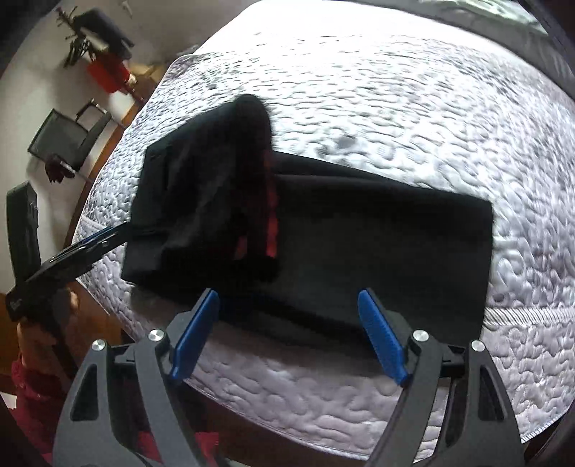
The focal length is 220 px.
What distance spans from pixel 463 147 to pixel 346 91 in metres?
0.175

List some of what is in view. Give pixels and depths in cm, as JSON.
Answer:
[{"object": "white quilted bedspread", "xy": [413, 126], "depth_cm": 20.7}, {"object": "black fabric pants", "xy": [359, 252], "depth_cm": 17.9}]

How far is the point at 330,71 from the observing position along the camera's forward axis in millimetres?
289

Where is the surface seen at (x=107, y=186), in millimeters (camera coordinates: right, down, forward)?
(-405, -109, 360)

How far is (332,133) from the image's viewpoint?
0.236m

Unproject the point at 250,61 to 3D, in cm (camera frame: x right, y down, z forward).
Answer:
(-8.9, -39.9, 38.4)

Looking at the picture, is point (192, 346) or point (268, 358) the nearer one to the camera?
point (192, 346)

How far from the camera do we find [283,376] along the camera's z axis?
0.164 meters

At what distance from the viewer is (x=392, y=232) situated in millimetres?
175

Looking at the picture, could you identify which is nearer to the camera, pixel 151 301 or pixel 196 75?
pixel 151 301

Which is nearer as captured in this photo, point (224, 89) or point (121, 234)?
point (121, 234)

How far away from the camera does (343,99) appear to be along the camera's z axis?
0.253 m

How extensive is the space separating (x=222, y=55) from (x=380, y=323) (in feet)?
2.429

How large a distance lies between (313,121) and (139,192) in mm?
238

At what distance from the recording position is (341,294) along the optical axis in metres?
0.171

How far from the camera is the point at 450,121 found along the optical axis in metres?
0.193

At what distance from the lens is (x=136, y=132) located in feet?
1.402

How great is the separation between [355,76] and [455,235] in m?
0.274
